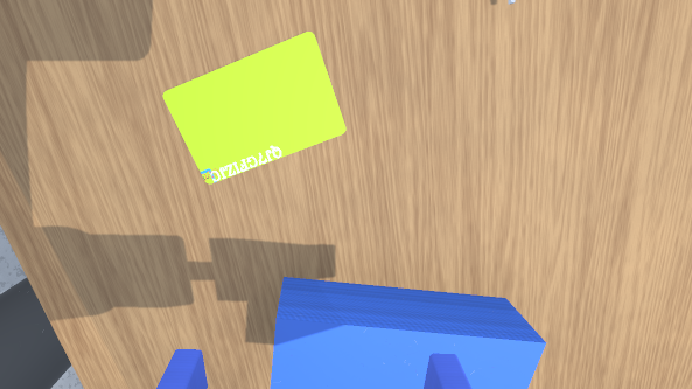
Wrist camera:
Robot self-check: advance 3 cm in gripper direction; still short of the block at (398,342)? Yes.
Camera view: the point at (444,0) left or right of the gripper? Right.
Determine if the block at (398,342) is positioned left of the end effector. No.
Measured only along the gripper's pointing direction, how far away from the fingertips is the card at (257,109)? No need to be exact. 9 cm ahead.
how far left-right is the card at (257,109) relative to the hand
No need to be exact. Around 3 cm to the left.
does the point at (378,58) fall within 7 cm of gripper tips No.
